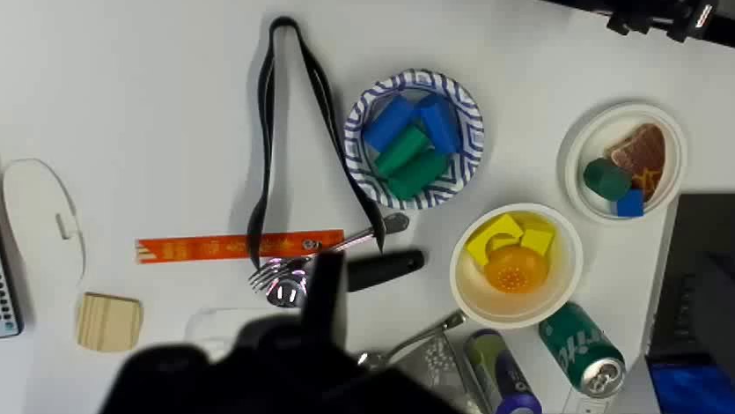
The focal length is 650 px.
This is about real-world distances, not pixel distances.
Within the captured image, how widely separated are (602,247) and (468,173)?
224 mm

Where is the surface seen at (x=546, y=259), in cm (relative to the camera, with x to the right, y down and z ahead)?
(21.0, 6.2, 74.9)

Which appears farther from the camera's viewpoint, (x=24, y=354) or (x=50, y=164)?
(x=24, y=354)

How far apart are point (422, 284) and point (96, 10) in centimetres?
45.5

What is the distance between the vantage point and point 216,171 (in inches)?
27.53

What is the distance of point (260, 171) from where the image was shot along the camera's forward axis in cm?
70.5

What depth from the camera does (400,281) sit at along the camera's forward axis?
77.2 cm

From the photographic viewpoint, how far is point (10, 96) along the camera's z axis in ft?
2.14

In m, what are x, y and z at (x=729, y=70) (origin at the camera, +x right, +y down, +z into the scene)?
(0.417, -0.158, 0.726)

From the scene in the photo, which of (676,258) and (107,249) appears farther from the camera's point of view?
(676,258)

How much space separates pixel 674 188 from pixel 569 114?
16.6 centimetres

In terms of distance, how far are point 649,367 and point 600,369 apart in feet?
0.64

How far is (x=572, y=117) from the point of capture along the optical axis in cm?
72.3

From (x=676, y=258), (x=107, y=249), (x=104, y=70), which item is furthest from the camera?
(x=676, y=258)

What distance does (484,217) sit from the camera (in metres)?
0.70

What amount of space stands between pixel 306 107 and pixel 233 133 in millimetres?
82

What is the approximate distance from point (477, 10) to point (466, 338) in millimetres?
396

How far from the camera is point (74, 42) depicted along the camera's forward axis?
64.0cm

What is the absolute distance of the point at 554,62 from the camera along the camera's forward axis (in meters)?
0.70

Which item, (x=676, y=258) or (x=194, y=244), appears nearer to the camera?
(x=194, y=244)

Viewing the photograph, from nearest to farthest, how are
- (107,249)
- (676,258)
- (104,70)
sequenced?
(104,70) < (107,249) < (676,258)

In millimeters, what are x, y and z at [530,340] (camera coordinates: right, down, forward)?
(210, 172, 822)

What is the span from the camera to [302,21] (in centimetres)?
65.6
